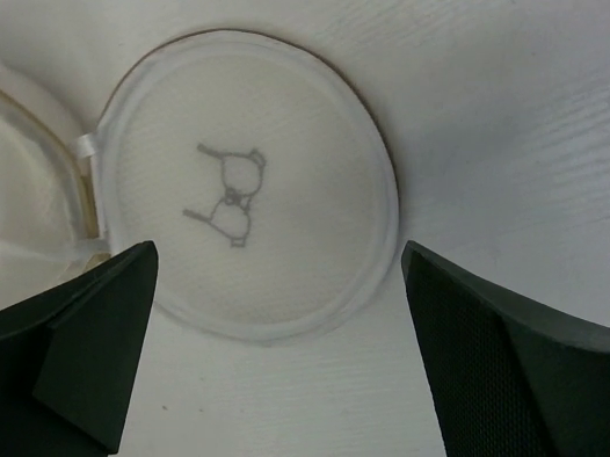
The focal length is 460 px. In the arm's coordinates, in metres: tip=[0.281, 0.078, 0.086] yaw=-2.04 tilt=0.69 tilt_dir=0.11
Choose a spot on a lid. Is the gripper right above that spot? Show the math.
Lid: pixel (249, 191)
Where the gripper would land: (339, 181)
Gap right in the image ~ -0.046 m
Gap up in the image ~ -0.011 m
Image right, in the arm's axes = (cos(yaw), sin(yaw)) = (cos(-2.04), sin(-2.04)) = (-0.452, -0.892)
Image up, in the arm's axes = (-sin(yaw), cos(yaw)) = (0.892, -0.452)
Move = gap right * image right + gap up * image up = -0.046 * (-0.452, -0.892) + (-0.011) * (0.892, -0.452) = (0.011, 0.046) m
Target = tip + move = (0.281, 0.078) + (0.011, 0.046) = (0.292, 0.124) m
Length of the move = sqrt(0.011**2 + 0.046**2) = 0.047 m
Lined up (within 0.02 m)? 0.047 >= 0.02, so no
